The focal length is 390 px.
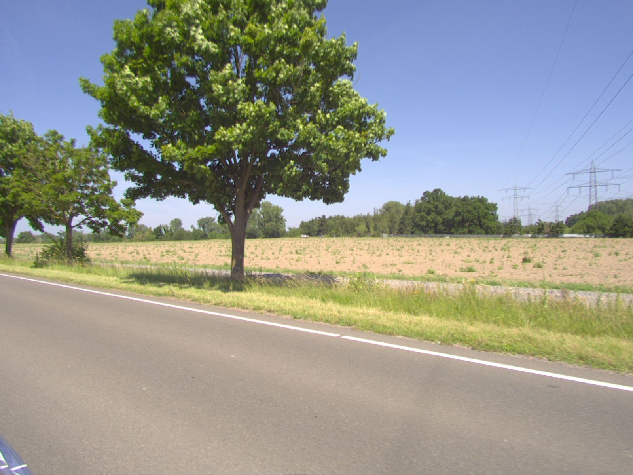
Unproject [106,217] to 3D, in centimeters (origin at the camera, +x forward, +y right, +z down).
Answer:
(2563, -1393, -128)

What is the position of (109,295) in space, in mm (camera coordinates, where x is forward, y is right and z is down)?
(11249, -6025, 1627)

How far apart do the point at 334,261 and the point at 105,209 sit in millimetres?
18166

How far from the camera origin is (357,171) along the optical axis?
12.9 m

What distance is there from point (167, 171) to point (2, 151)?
28.7 meters

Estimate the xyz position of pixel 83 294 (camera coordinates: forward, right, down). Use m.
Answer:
(11.58, -7.00, 1.66)

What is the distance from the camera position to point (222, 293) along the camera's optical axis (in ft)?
36.9

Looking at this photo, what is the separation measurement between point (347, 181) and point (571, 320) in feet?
35.2

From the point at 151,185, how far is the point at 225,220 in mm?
3477

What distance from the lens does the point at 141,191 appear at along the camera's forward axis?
1431 centimetres

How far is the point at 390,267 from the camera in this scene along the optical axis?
26.0m

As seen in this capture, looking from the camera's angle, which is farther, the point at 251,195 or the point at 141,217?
the point at 141,217

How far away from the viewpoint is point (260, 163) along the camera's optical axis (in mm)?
13727

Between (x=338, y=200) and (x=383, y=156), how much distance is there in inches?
126

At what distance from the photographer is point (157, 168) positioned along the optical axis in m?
12.9

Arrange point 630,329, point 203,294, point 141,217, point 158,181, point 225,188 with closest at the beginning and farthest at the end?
1. point 630,329
2. point 203,294
3. point 225,188
4. point 158,181
5. point 141,217

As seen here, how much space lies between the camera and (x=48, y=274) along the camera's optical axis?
18904 millimetres

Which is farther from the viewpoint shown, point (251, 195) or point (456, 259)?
point (456, 259)

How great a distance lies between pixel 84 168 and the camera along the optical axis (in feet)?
73.8

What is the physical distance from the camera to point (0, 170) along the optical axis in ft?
102

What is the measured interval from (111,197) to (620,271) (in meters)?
28.9

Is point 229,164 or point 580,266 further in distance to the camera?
point 580,266

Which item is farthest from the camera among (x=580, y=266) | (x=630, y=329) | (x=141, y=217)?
(x=141, y=217)
